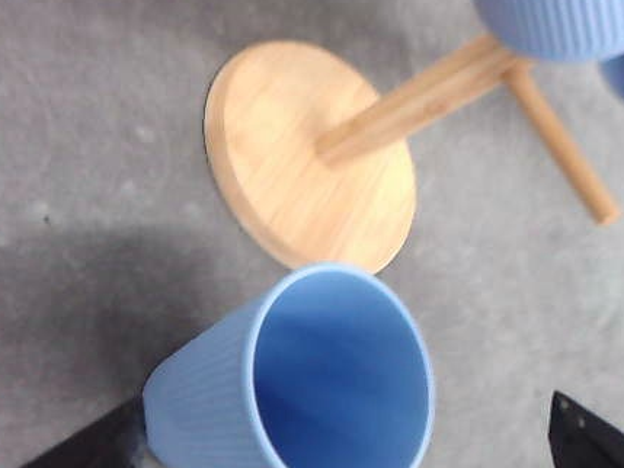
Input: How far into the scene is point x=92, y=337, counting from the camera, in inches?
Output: 11.4 inches
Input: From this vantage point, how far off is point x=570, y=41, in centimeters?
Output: 22.8 centimeters
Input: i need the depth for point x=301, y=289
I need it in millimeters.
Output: 250 millimeters
